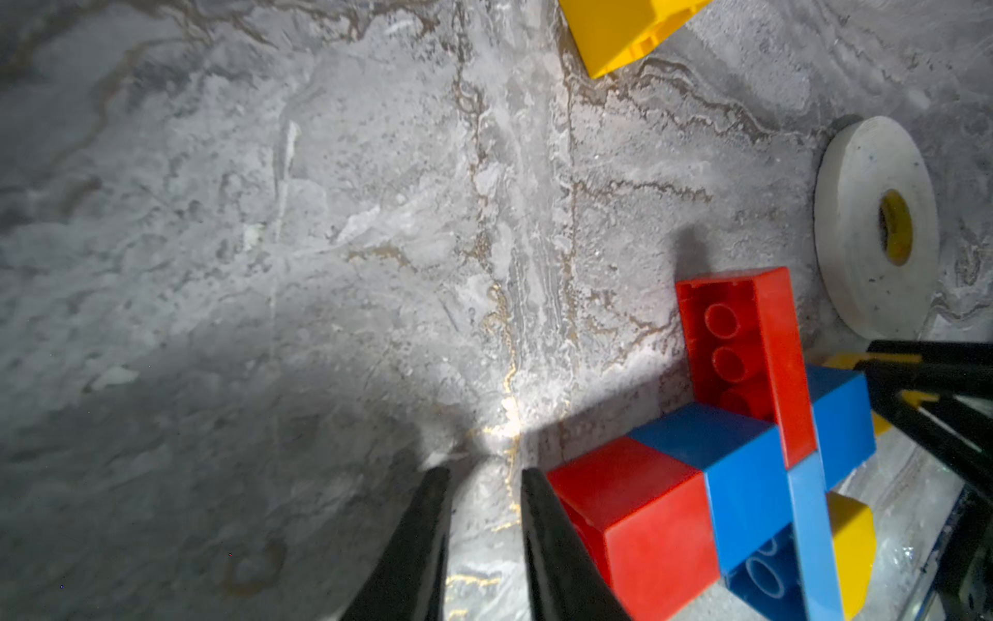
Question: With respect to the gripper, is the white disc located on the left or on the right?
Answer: right

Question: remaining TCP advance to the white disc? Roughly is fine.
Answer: ~4in

